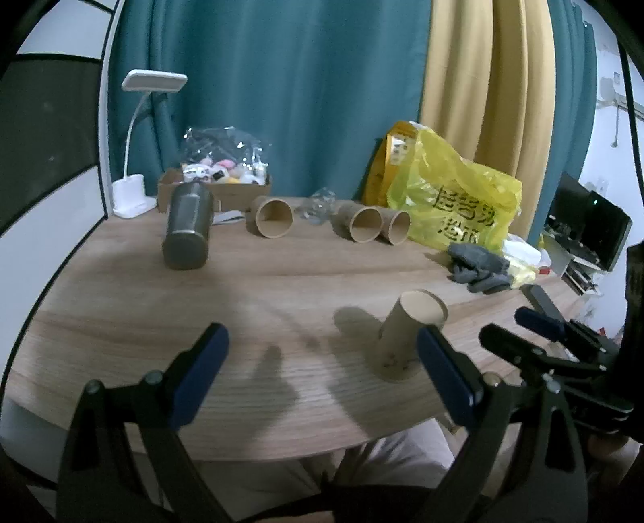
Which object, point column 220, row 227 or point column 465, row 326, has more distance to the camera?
point column 220, row 227
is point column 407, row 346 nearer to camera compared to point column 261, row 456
No.
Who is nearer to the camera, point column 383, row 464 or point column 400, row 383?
point column 400, row 383
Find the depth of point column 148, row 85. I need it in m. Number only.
0.283
